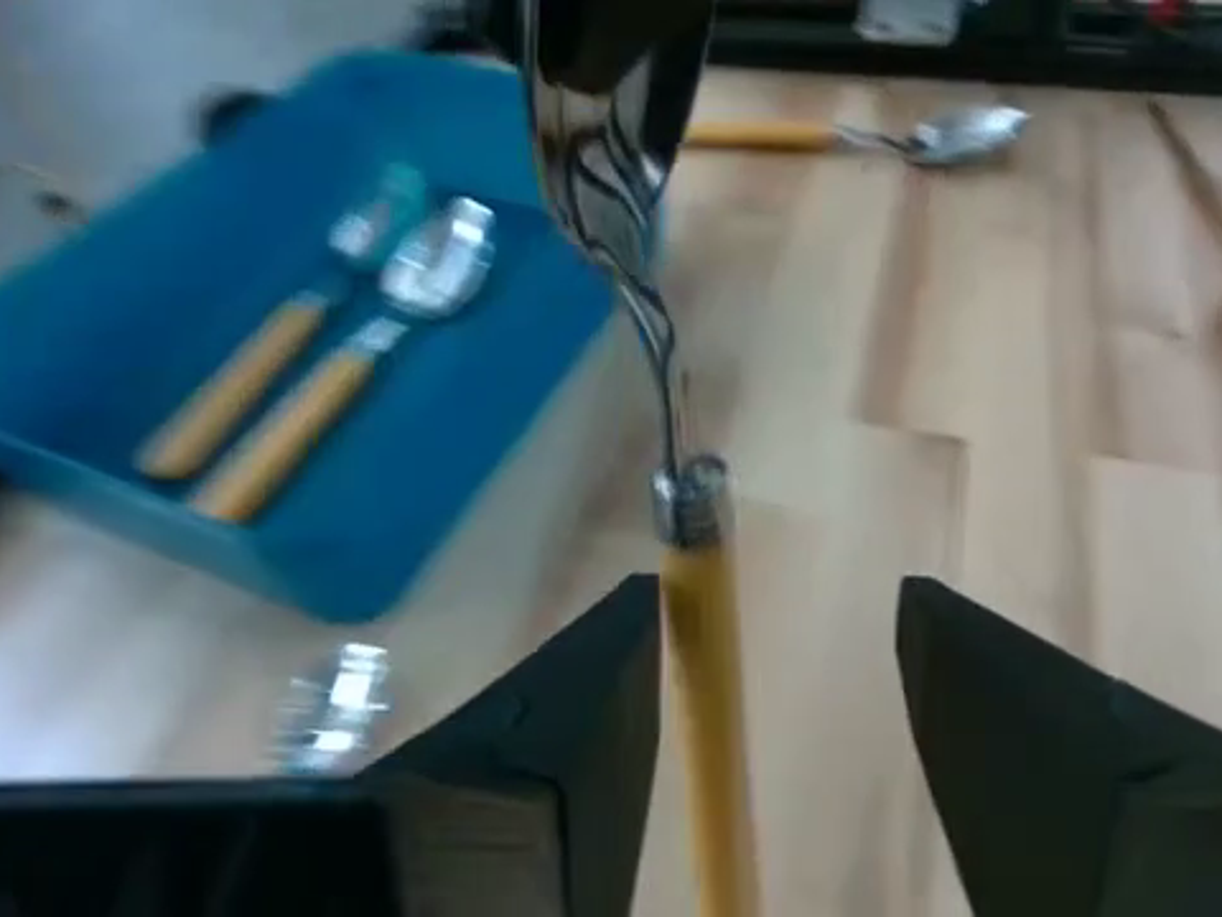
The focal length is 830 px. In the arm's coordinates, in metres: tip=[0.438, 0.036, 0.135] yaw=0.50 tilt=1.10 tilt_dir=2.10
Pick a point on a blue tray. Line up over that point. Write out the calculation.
Blue tray: at (64, 360)
Going straight down, the gripper lands at: (778, 907)
Gap right in the picture ≈ -0.267 m
Gap up in the picture ≈ 0.187 m
Picture right, in the arm's axes = (cos(yaw), sin(yaw)) = (cos(0.50), sin(0.50)) = (0.878, 0.479)
Picture up, in the arm's axes = (-sin(yaw), cos(yaw)) = (-0.479, 0.878)
Move = gap right × picture right + gap up × picture up = -0.267 × (0.878, 0.479) + 0.187 × (-0.479, 0.878) = (-0.324, 0.036) m
Target = tip + move = (0.438, 0.036) + (-0.324, 0.036) = (0.114, 0.072) m
Distance to move = √((-0.324)² + 0.036²) = 0.326 m
Lined up already (within 0.02 m)? 0.326 ≥ 0.02, so no
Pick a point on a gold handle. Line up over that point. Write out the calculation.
Gold handle: at (182, 447)
Going straight down, the gripper lands at: (778, 907)
Gap right in the picture ≈ -0.223 m
Gap up in the picture ≈ 0.163 m
Picture right, in the arm's axes = (cos(yaw), sin(yaw)) = (cos(0.50), sin(0.50)) = (0.878, 0.479)
Picture up, in the arm's axes = (-sin(yaw), cos(yaw)) = (-0.479, 0.878)
Move = gap right × picture right + gap up × picture up = -0.223 × (0.878, 0.479) + 0.163 × (-0.479, 0.878) = (-0.274, 0.036) m
Target = tip + move = (0.438, 0.036) + (-0.274, 0.036) = (0.164, 0.072) m
Distance to move = √((-0.274)² + 0.036²) = 0.276 m
Lined up already (within 0.02 m)? 0.276 ≥ 0.02, so no
